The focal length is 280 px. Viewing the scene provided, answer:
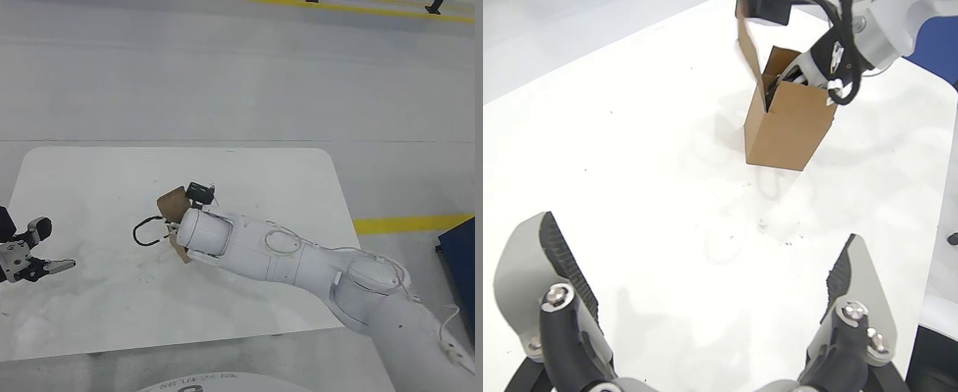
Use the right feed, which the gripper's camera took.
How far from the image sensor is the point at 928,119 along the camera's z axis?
53.9 centimetres

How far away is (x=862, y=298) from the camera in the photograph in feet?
0.300

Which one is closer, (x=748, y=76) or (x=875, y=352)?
(x=875, y=352)

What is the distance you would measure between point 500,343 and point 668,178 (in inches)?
9.11

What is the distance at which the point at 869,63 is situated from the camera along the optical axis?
0.909 feet

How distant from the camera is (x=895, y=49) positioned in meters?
0.260

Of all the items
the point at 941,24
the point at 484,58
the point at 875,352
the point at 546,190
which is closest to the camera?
the point at 875,352

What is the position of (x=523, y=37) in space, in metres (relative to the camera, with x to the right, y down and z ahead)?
(-1.214, -0.985, 1.656)

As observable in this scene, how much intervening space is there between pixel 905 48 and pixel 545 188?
0.385m

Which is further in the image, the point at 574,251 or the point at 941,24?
the point at 941,24

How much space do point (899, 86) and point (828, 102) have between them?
0.402m

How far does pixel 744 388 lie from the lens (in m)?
0.216

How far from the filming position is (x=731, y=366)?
22.4 cm

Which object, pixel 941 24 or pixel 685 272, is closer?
pixel 685 272

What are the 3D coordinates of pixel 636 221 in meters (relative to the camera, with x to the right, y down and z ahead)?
(-0.091, 0.028, 0.293)

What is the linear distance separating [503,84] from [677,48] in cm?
139.9

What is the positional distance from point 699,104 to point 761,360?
1.182 feet

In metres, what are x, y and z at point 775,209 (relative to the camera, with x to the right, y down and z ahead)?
(0.067, 0.017, 0.340)

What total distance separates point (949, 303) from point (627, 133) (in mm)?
900

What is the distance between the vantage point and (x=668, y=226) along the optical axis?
29.7cm

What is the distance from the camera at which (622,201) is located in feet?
0.999

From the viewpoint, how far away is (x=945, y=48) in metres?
1.239

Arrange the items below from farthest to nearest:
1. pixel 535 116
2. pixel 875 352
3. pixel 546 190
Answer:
1. pixel 535 116
2. pixel 546 190
3. pixel 875 352
